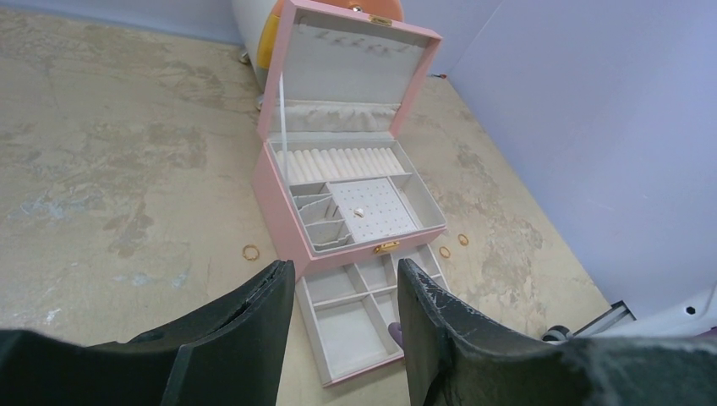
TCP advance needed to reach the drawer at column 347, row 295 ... 0.152 m
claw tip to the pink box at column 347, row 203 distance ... 0.329 m
